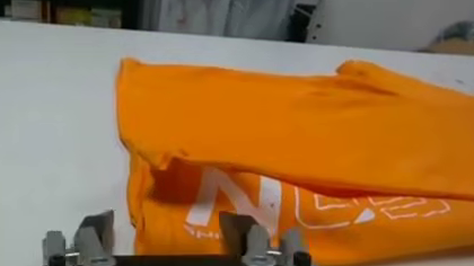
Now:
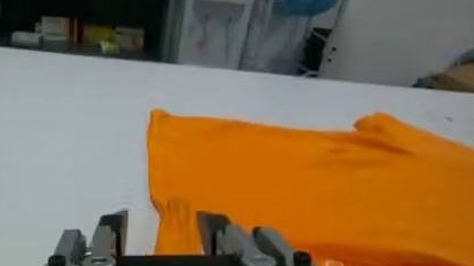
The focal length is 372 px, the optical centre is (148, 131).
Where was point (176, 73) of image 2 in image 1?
[151, 39]
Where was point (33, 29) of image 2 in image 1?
[3, 13]
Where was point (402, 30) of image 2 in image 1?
[385, 5]
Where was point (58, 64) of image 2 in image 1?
[15, 32]
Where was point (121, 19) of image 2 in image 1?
[96, 0]
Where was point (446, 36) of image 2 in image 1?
[429, 10]
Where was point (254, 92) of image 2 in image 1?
[244, 58]
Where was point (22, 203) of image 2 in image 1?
out of view
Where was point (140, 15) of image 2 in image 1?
out of view
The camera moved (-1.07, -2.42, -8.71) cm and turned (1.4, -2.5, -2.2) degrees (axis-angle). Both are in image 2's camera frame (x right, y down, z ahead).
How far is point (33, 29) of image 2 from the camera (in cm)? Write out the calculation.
Same point in image 1: (3, 13)
Lens distortion: small
With the camera's turn undone = (3, 13) rotated by (-1.4, 2.5, 2.2) degrees = (27, 20)
Disparity in y = 20 - 29 = -9 px, too small to triangulate
Depth by eye ~ 196.9 cm
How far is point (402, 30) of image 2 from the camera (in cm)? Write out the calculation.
Same point in image 1: (385, 5)
Lens distortion: small
With the camera's turn undone = (385, 5) rotated by (-1.4, 2.5, 2.2) degrees = (411, 21)
Disparity in x = 411 - 402 = 9 px, too small to triangulate
Depth by eye ~ 208.9 cm
